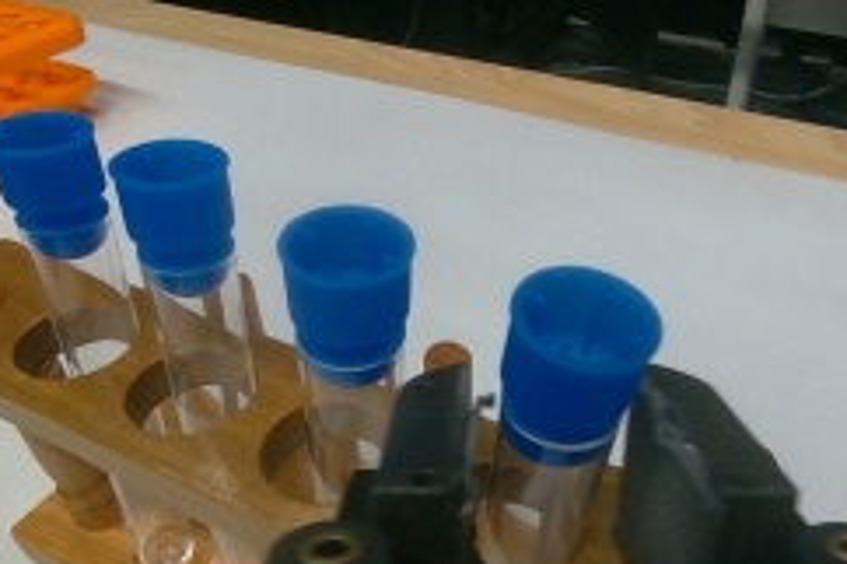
Q1. Quick question, how long is the blue cap @ (x=169, y=173)?
A1. 0.022 meters

Q2. Can the hand, opened 0.03 meters, get around the blue cap @ (x=169, y=173)? (yes/no)
A2. Yes

Q3. what depth is the blue cap @ (x=169, y=173) at
A3. 0.110 meters

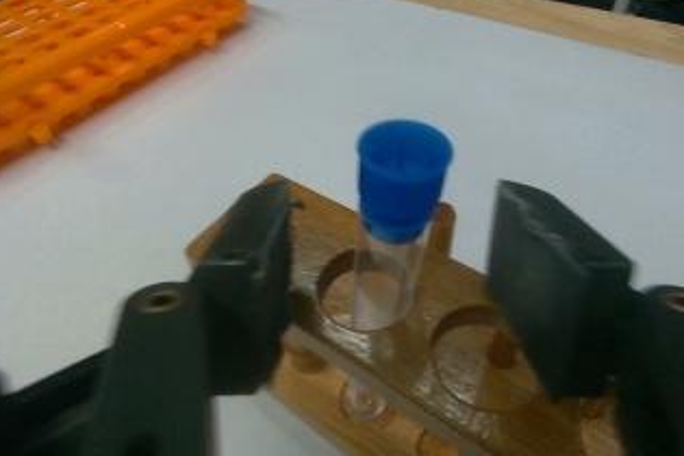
Q4. what depth is the orange rack at
A4. 0.281 meters

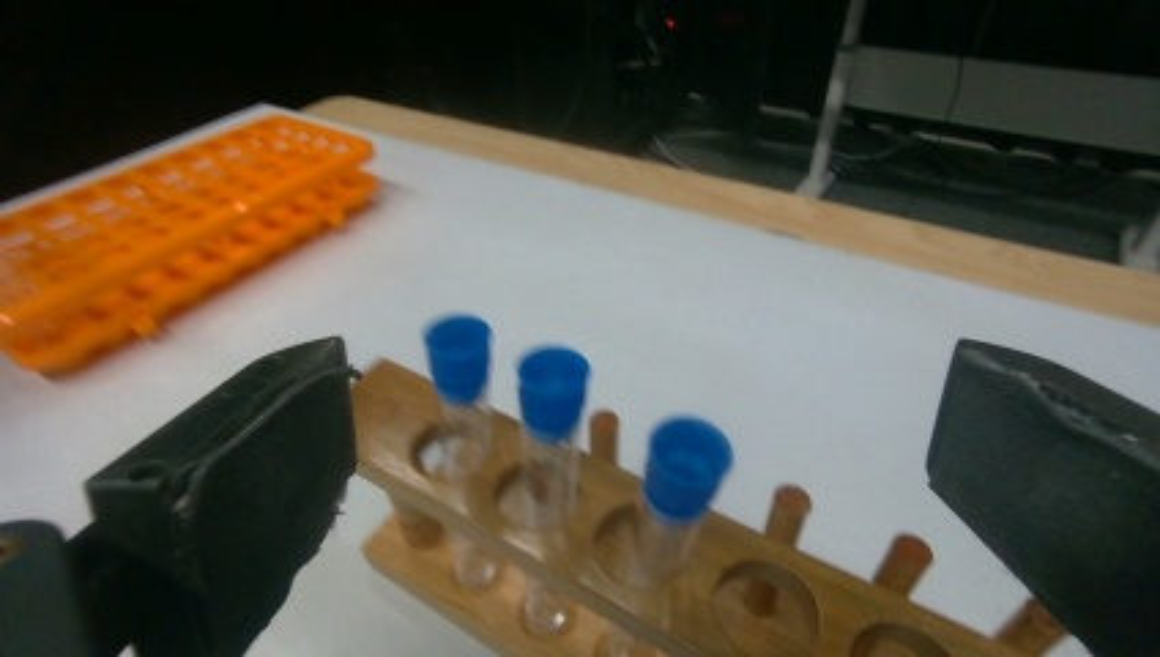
Q5. what depth is the blue cap @ (x=690, y=453) at
A5. 0.119 meters

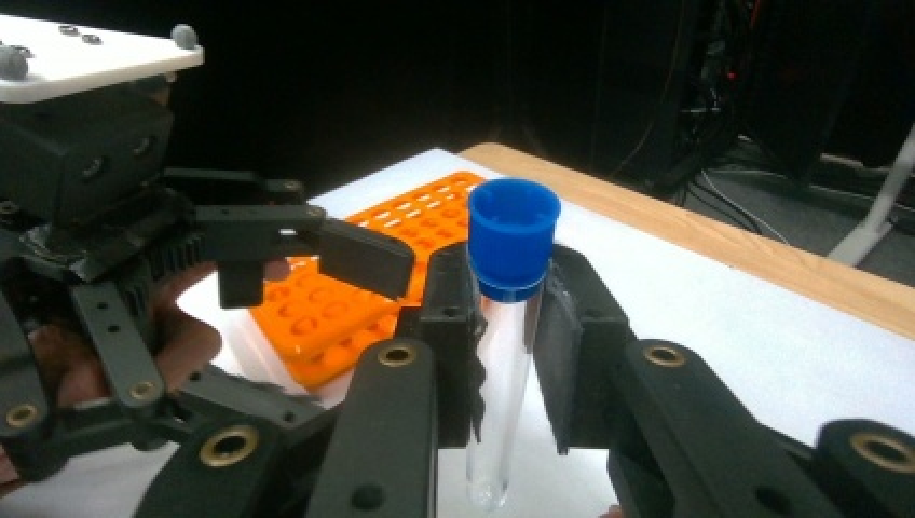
Q6. what depth is the blue cap at
A6. 0.072 meters

